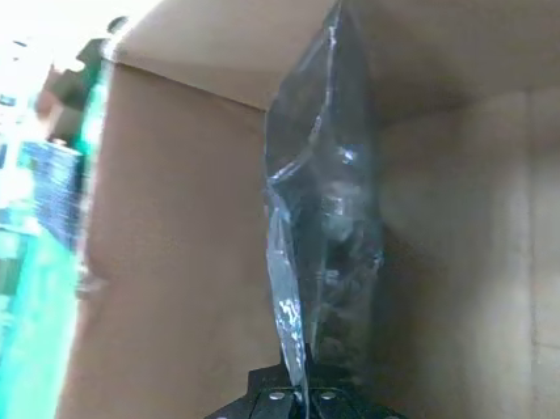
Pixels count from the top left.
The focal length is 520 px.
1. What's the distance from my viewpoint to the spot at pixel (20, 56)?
Its depth is about 613.1 centimeters.
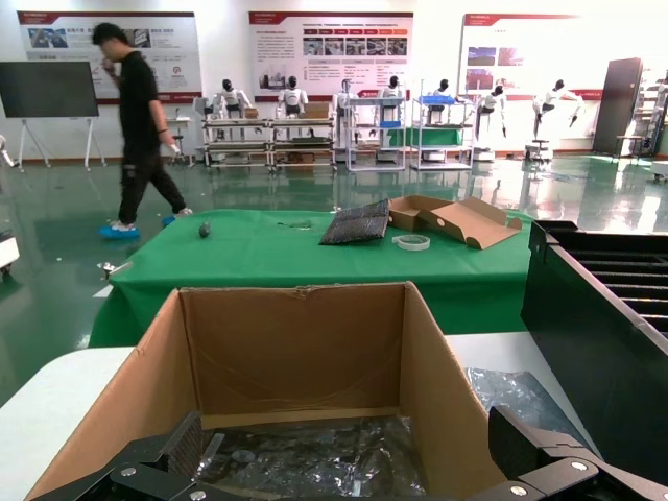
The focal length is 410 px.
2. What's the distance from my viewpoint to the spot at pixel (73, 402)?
Its depth is about 48.4 centimeters.
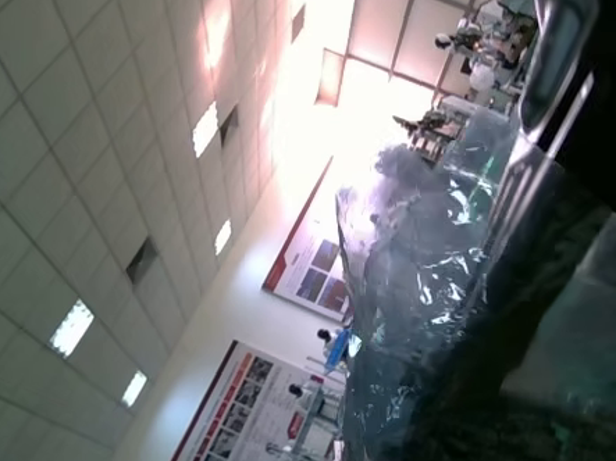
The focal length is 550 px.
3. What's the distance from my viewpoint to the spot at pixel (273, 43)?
Its depth is about 787.4 centimeters.
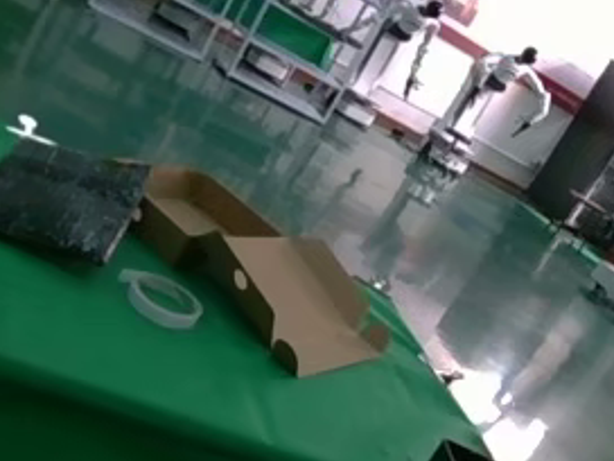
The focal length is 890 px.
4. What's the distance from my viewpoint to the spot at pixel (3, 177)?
Its depth is about 105.4 centimeters.
